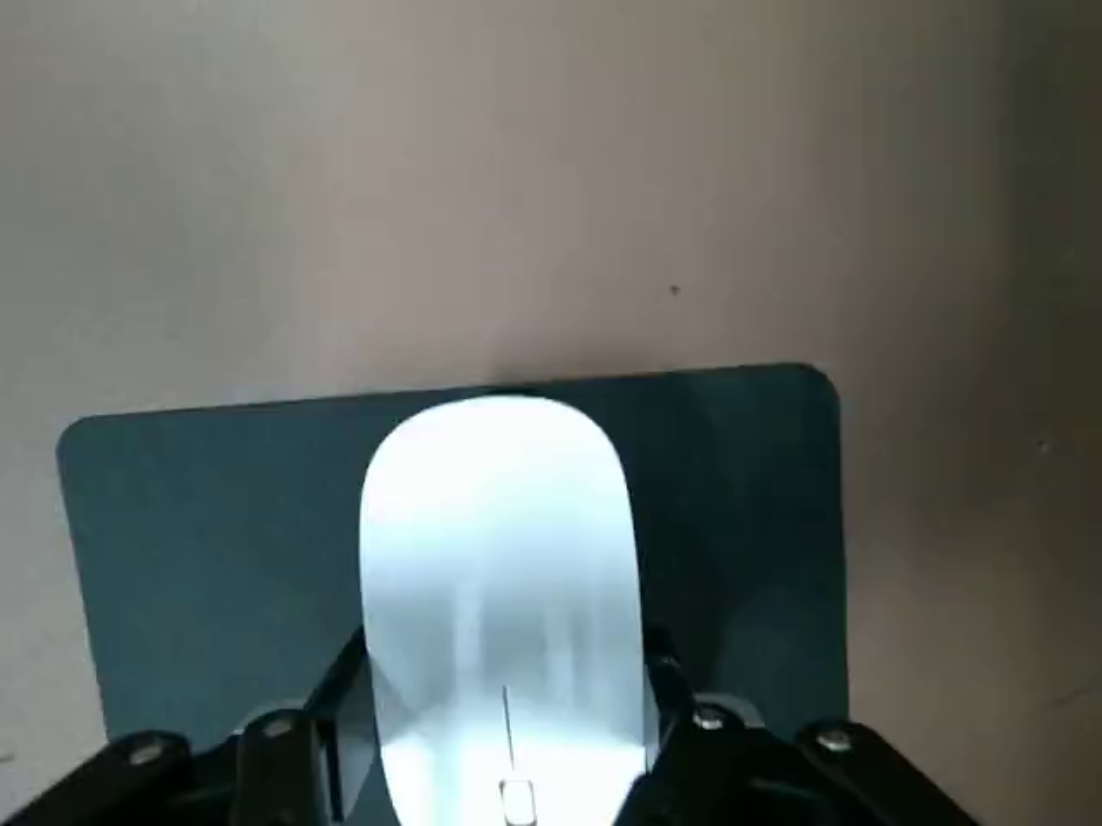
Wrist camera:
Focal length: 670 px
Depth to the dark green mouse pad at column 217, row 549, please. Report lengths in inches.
7.3
